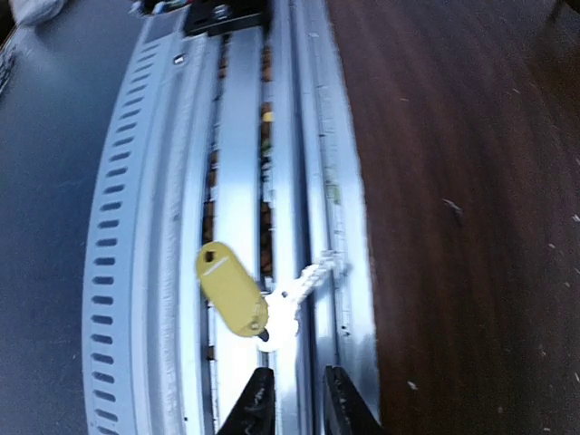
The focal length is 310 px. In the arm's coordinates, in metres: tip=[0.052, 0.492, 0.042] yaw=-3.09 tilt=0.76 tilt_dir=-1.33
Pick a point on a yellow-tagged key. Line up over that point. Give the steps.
Yellow-tagged key: pixel (228, 285)
Spot straight below the gripper: (311, 366)
Offset right in the picture ≈ -0.036 m
Offset up in the picture ≈ 0.036 m
Picture right, in the arm's axes = (cos(yaw), sin(yaw)) = (cos(-3.09), sin(-3.09)) = (-0.999, -0.052)
Picture up, in the arm's axes = (-sin(yaw), cos(yaw)) = (0.052, -0.999)
Move = offset right × picture right + offset up × picture up = -0.036 × (-0.999, -0.052) + 0.036 × (0.052, -0.999) = (0.038, -0.034) m
New position = tip + move = (0.052, 0.492) + (0.038, -0.034) = (0.090, 0.458) m
Length of the move = √(0.038² + (-0.034)²) = 0.051 m
Lined up before the move (within 0.02 m)? 0.051 ≥ 0.02, so no
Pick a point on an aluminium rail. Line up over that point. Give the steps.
Aluminium rail: pixel (188, 174)
Spot straight below the gripper: (311, 366)
Offset right in the picture ≈ -0.063 m
Offset up in the picture ≈ 0.095 m
Picture right, in the arm's axes = (cos(yaw), sin(yaw)) = (cos(-3.09), sin(-3.09)) = (-0.999, -0.052)
Picture up, in the arm's axes = (-sin(yaw), cos(yaw)) = (0.052, -0.999)
Move = offset right × picture right + offset up × picture up = -0.063 × (-0.999, -0.052) + 0.095 × (0.052, -0.999) = (0.068, -0.092) m
New position = tip + move = (0.052, 0.492) + (0.068, -0.092) = (0.120, 0.400) m
Length of the move = √(0.068² + (-0.092)²) = 0.114 m
Lined up before the move (within 0.02 m)? 0.114 ≥ 0.02, so no
